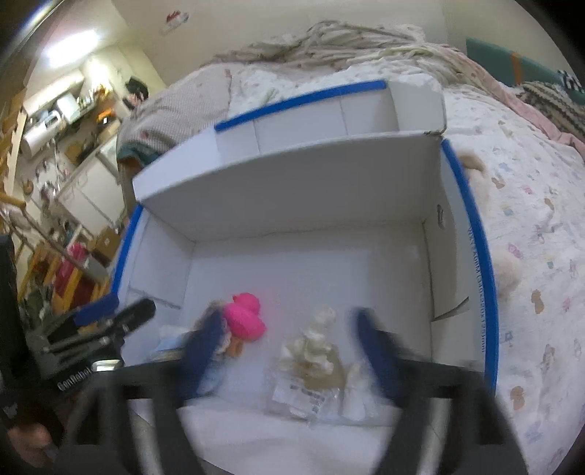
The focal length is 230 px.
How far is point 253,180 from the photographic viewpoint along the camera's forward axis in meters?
0.198

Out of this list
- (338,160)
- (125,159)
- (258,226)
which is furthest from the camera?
(125,159)

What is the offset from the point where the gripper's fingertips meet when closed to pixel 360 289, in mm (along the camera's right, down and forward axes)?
(70, 0, 90)

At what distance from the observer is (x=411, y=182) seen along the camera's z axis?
17.0cm

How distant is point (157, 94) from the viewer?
0.660 m

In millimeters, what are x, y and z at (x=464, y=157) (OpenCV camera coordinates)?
(248, -137, 227)

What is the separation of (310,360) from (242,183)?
0.587ft

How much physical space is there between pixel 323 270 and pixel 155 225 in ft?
0.743

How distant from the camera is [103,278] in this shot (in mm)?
1145

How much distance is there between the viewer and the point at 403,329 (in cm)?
18.6

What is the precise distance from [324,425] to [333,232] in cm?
21.1

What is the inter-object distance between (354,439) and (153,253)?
0.319 meters

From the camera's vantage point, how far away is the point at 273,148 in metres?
0.375

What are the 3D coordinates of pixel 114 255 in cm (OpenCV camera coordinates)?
(-165.7, 1.6, 164.0)

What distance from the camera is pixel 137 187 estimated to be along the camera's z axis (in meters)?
0.238

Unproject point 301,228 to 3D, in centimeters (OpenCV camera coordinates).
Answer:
(1.3, -3.0, 26.5)

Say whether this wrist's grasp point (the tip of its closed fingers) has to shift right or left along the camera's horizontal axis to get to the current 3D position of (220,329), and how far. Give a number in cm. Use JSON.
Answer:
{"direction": "left", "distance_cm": 3.3}

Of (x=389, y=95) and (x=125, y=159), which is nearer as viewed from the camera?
(x=389, y=95)

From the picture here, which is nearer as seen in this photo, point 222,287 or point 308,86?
point 222,287

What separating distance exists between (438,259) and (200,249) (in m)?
0.316

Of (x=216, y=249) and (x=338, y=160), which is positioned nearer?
(x=338, y=160)

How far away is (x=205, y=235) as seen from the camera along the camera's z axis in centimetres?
31.2

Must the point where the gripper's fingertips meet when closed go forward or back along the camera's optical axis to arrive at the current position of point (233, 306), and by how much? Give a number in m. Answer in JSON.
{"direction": "forward", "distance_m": 0.089}

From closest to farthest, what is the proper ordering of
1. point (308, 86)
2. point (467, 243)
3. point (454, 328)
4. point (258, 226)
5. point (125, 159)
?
point (467, 243) → point (454, 328) → point (258, 226) → point (125, 159) → point (308, 86)

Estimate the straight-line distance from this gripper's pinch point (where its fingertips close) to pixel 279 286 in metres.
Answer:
0.126

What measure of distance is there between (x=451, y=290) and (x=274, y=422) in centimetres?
20.9

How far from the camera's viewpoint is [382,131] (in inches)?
12.07
